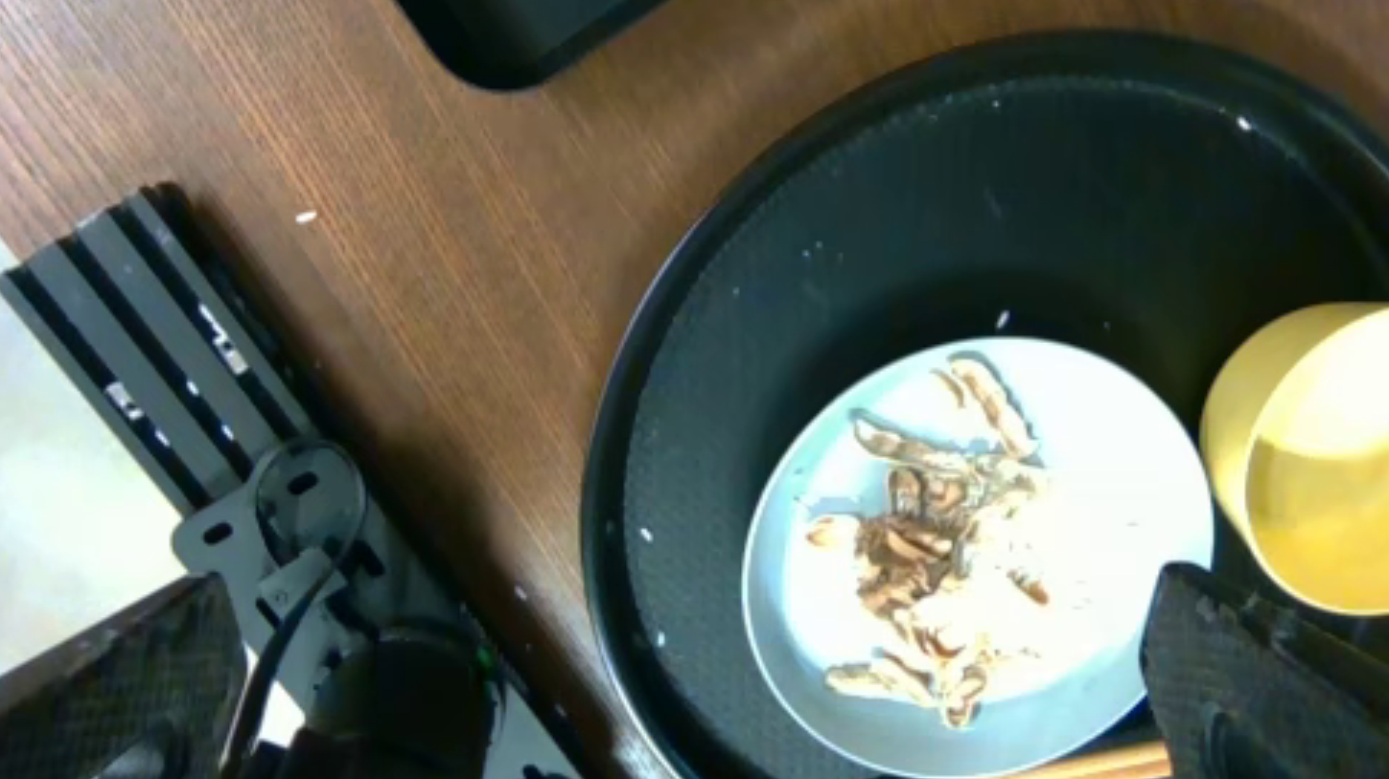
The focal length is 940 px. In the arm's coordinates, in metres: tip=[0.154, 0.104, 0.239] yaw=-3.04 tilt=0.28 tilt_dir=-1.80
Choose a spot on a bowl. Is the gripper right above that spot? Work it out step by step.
Bowl: at (1378, 412)
Going straight down, the gripper lands at: (635, 249)
Error right in the picture ≈ 0.295 m
Error up in the picture ≈ -0.064 m
Picture right, in the arm's axes = (cos(yaw), sin(yaw)) = (cos(-3.04), sin(-3.04)) = (-0.995, -0.101)
Picture up, in the arm's axes = (-sin(yaw), cos(yaw)) = (0.101, -0.995)
Move = error right × picture right + error up × picture up = 0.295 × (-0.995, -0.101) + (-0.064) × (0.101, -0.995) = (-0.300, 0.034) m
Target = tip + move = (0.154, 0.104) + (-0.300, 0.034) = (-0.146, 0.138) m
Length of the move = √((-0.300)² + 0.034²) = 0.302 m
Lined up (within 0.02 m)? 0.302 ≥ 0.02, so no
